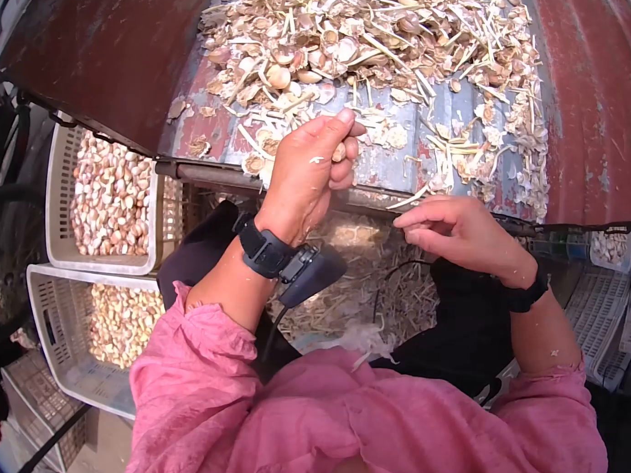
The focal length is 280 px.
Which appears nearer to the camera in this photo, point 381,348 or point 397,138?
point 397,138

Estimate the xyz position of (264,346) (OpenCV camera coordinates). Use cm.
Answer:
(-6.2, 12.8, 30.9)

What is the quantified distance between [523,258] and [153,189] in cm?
54.8

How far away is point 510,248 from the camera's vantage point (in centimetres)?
21.1

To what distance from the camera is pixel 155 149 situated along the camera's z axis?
307 millimetres

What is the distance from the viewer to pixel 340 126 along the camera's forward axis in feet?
0.73

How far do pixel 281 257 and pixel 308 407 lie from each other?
0.490 ft

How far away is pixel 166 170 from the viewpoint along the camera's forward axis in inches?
13.20

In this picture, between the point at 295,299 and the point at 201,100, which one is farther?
the point at 201,100

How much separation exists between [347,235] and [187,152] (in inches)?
14.10

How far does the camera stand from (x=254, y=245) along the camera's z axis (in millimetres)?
229

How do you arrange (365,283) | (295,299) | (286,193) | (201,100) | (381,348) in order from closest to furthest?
(286,193) < (295,299) < (201,100) < (381,348) < (365,283)

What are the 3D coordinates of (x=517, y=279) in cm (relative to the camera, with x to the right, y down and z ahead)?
(18.7, 4.3, 21.2)

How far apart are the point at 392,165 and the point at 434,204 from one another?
9.2 cm

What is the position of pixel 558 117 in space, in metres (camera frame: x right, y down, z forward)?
(0.393, -0.196, 0.299)

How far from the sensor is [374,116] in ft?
1.06

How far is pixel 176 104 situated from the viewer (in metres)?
0.31

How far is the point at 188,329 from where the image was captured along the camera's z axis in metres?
0.23

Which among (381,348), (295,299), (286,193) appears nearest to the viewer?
(286,193)

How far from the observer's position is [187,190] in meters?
0.62

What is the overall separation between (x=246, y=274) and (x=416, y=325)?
0.64m

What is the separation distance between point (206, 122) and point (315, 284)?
24.4cm
